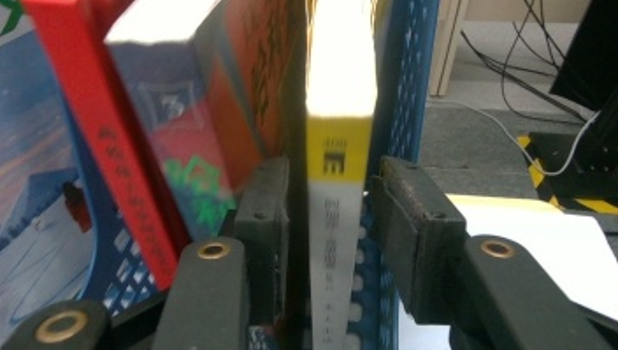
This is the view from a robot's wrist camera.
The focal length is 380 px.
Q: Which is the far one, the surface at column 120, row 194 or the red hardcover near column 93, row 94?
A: Farther: the surface at column 120, row 194
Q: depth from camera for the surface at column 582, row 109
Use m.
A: Close to 1.499m.
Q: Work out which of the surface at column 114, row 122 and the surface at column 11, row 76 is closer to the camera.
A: The closer one is the surface at column 114, row 122.
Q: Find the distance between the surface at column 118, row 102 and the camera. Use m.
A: 0.079m, roughly.
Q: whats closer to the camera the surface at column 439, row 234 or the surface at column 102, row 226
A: It looks like the surface at column 439, row 234 is nearer.
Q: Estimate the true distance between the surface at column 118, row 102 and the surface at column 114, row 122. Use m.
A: Looks like 0.005m.
